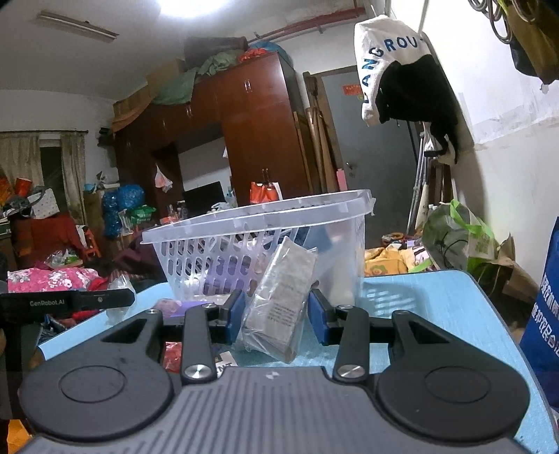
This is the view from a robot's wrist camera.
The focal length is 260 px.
Q: Quick one: depth of the spot at pixel <491, 326>? A rough figure will do. Spell it out.
A: seventeen centimetres
Q: From this vantage point, how far off is the spot at pixel <64, 137>? A rough figure will do. Spell it out.
A: two hundred sixty centimetres
Q: i need the depth for the spot at pixel <86, 95>
A rough figure will do. Spell it out.
A: two hundred eighty-four centimetres
